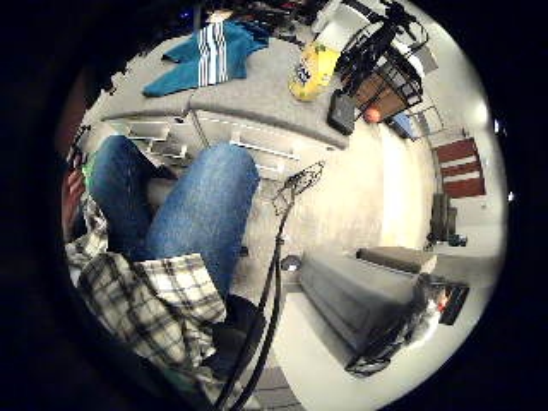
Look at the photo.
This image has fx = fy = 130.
Compute the depth of the spot at pixel 266,117 in camera coordinates. [millimeters] Roughly is fine. -> 238 mm
Q: distance between the spot at pixel 266,117 and the spot at pixel 264,105? [millimeters] Roughly is fine. -> 33 mm
How far away from the viewer does the spot at pixel 240,88 sit? [millimeters] Roughly is fine. -> 230 mm
How far away from the viewer does the spot at pixel 343,100 sit? [millimeters] Roughly is fine. -> 261 mm
